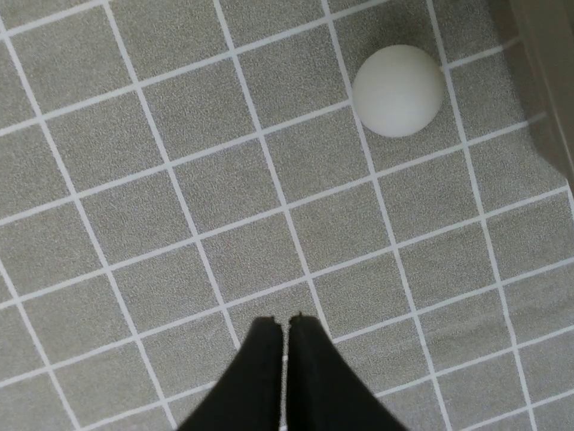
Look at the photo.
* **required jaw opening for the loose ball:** 1.6 inches
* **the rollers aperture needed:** Not in this picture
